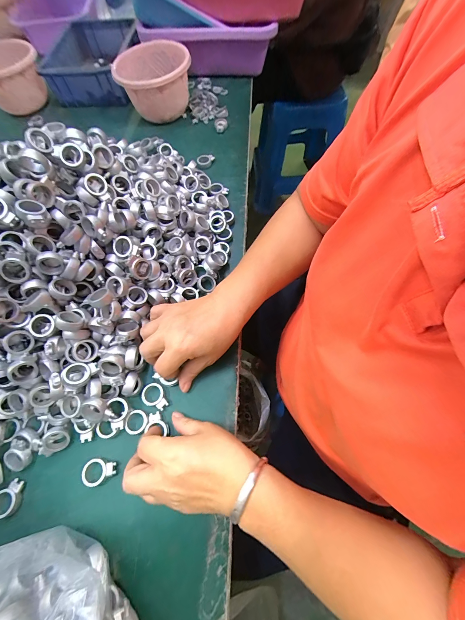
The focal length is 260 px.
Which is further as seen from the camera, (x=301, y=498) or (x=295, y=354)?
(x=295, y=354)

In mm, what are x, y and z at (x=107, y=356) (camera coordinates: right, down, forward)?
(-139, 51, 286)

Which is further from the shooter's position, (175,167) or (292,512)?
(175,167)

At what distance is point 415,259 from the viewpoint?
0.527 feet

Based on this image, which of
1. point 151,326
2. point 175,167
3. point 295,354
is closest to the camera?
point 151,326

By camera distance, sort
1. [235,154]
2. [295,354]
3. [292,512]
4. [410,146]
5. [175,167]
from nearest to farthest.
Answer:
[410,146] < [292,512] < [295,354] < [175,167] < [235,154]

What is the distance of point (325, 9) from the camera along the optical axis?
60.9 centimetres

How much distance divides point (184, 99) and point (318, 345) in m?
0.518

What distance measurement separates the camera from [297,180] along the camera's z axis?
1.180 meters

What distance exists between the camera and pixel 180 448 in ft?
0.739

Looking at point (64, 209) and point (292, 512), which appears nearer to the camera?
point (292, 512)

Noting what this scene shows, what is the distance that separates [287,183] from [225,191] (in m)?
0.863

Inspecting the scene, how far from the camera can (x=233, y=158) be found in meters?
0.474

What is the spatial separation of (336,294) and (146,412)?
0.807ft

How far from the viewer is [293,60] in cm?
64.1

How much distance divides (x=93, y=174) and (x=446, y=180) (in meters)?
0.347

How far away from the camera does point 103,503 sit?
26.6 centimetres

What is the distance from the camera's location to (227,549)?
24.7 centimetres

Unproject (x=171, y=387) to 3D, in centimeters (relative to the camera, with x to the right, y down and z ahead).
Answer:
(-7.4, 9.5, 31.3)

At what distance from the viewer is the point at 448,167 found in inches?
5.16

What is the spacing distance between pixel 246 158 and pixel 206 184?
0.099m

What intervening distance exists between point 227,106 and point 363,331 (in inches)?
21.51

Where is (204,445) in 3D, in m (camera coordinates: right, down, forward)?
(-0.024, 0.120, 0.227)
